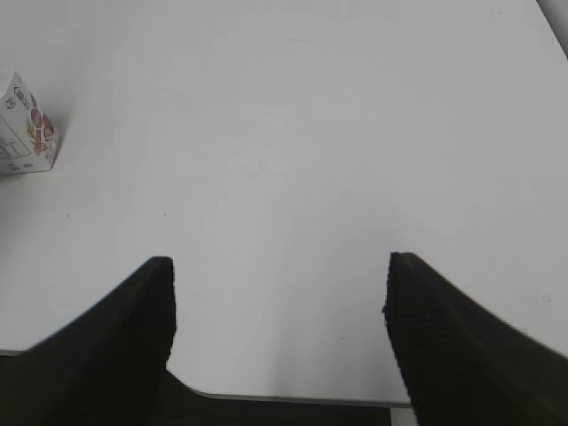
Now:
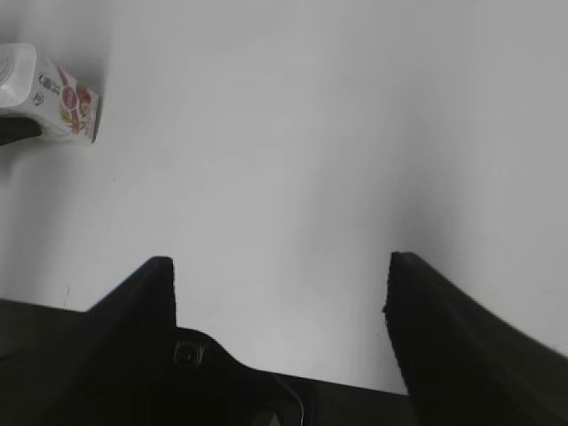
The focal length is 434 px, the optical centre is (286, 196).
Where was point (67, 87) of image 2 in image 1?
[35, 109]
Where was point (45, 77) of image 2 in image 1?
[19, 91]
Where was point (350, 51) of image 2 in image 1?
[297, 97]
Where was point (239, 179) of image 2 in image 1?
[198, 194]
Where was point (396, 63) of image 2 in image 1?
[337, 103]
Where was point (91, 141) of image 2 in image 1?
[50, 168]
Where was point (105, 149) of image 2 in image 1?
[63, 177]
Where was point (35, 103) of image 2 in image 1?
[7, 106]
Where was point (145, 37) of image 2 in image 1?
[114, 94]
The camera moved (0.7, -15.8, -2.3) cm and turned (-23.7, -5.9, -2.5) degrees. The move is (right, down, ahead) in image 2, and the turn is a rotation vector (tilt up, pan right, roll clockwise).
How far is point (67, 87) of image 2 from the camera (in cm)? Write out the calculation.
Match in image 1: (35, 109)
Lens distortion: small
With the camera's turn undone = (35, 109) rotated by (23.7, 5.9, 2.5) degrees = (59, -108)
Parallax in y = -108 - 87 = -195 px
Pixels from centre = -108 - 196 = -304 px
Depth = (focal length × move down - pixels from centre × move ahead) / parallax = (434 × (-15.8) - (-304) × (-2.3)) / (-195) = (-6857.2 - 699.2) / (-195) = -7556.4 / (-195) = 38.8 cm
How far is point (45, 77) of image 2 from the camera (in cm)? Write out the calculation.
Match in image 1: (19, 91)
Lens distortion: small
With the camera's turn undone = (19, 91) rotated by (23.7, 5.9, 2.5) degrees = (38, -133)
Parallax in y = -133 - 77 = -210 px
Pixels from centre = -133 - 196 = -329 px
Depth = (focal length × move down - pixels from centre × move ahead) / parallax = (434 × (-15.8) - (-329) × (-2.3)) / (-210) = (-6857.2 - 756.7) / (-210) = -7613.9 / (-210) = 36.3 cm
